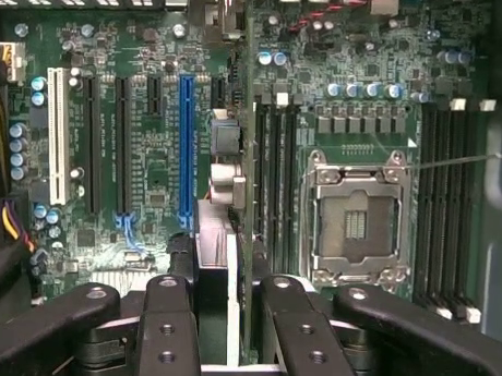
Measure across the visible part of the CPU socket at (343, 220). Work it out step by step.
Real size: about 7.3 cm
Endpoints: (306, 220), (409, 221)
Apparent size = sqrt((409 - 306)^2 + (221 - 220)^2) = 103 px
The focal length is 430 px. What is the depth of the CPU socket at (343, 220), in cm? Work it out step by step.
Depth = focal length * real size / apparent size = 430 * 7.3 / 103 = 30.5 cm
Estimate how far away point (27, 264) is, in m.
0.27
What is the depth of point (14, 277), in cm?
24.4
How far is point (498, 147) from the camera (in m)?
0.29
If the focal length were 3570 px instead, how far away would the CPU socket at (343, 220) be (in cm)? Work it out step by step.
Depth = focal length * real size / apparent size = 3570 * 7.3 / 103 = 253.0 cm
